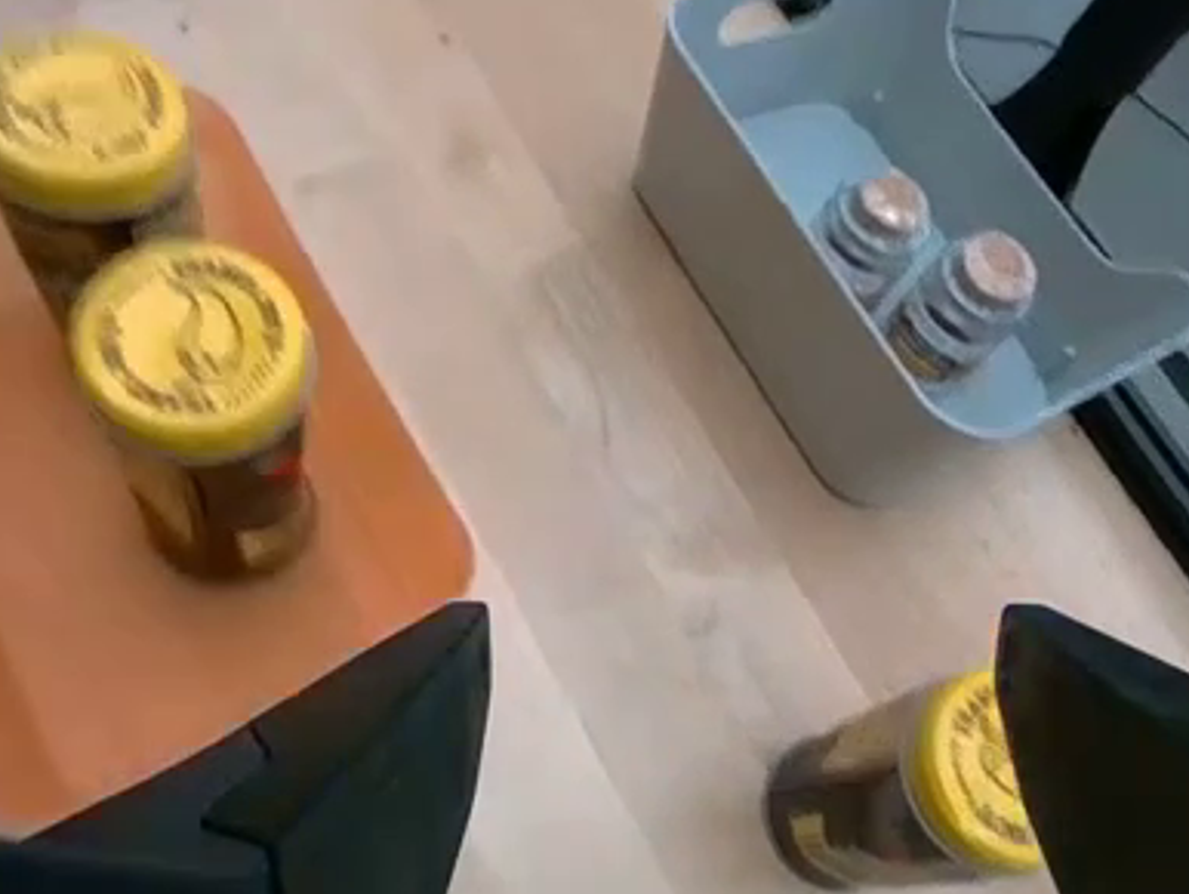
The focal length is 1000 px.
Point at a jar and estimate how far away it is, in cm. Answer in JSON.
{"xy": [189, 334], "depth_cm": 21.7}
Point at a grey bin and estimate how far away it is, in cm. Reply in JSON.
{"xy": [790, 112], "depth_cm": 45.0}
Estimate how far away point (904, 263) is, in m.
0.37
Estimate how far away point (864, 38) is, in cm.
42.6
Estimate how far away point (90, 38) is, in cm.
24.5
